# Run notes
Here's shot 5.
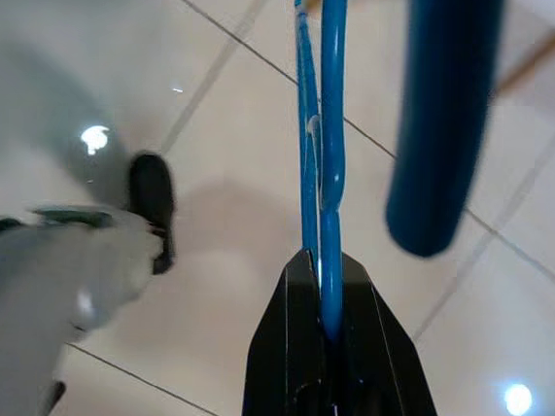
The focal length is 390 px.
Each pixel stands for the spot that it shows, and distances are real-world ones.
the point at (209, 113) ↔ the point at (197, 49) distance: 93 mm
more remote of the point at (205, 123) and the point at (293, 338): the point at (205, 123)
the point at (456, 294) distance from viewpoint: 726 mm
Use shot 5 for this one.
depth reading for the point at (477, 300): 739 mm
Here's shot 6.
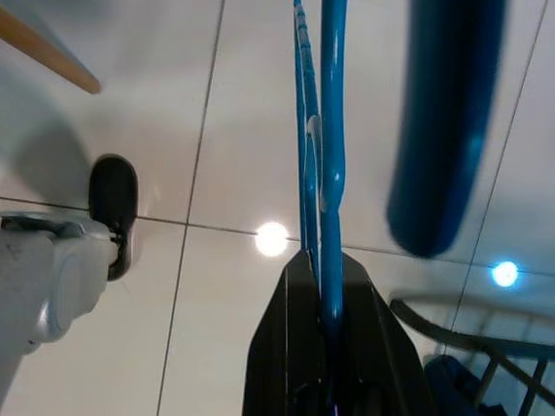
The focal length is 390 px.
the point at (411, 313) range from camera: 681 mm
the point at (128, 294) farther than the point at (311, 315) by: 577 mm
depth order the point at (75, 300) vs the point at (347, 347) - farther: the point at (75, 300)
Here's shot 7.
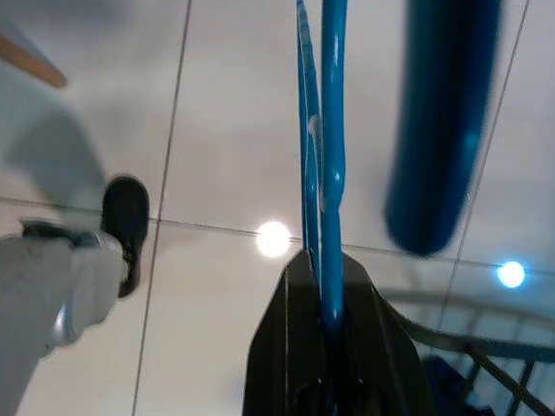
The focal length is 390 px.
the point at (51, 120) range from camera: 583 mm
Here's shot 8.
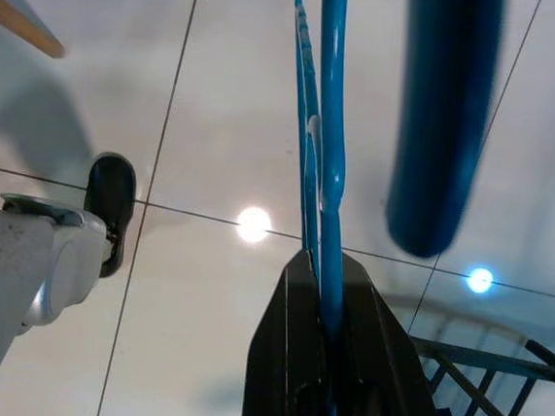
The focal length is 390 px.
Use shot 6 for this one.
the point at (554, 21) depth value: 659 mm
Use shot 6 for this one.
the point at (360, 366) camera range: 64 mm
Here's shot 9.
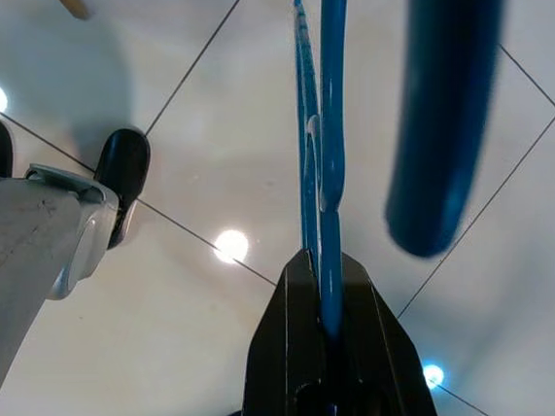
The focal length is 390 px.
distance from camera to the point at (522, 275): 794 mm
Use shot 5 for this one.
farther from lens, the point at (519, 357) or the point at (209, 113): the point at (519, 357)
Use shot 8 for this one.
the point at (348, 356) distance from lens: 68 mm
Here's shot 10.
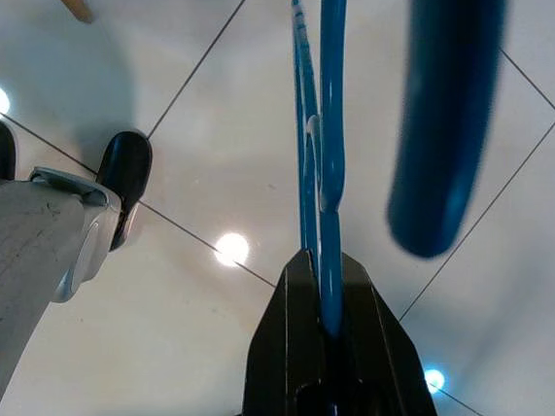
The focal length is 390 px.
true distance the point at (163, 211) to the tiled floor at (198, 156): 106 mm
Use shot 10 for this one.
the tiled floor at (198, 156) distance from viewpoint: 624 mm
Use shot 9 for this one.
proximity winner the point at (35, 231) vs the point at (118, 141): the point at (35, 231)
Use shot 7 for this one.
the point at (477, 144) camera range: 672 mm
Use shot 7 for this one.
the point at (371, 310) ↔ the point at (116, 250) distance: 473 mm
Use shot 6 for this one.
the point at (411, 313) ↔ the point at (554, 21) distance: 559 mm
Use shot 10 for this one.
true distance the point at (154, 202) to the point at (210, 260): 133 mm
